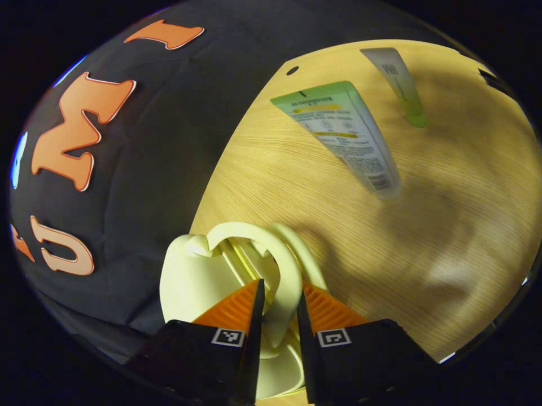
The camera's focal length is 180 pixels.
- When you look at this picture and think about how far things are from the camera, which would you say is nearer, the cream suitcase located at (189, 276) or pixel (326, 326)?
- Pixel (326, 326).
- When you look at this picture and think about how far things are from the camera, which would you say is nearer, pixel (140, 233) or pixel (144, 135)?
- Pixel (144, 135).
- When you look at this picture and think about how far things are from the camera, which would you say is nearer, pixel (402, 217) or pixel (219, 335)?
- Pixel (219, 335).
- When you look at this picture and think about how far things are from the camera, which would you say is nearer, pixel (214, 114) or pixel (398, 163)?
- Pixel (398, 163).
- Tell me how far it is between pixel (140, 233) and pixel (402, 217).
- 29.0 in.
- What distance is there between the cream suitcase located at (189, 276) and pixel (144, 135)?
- 21.2 in.
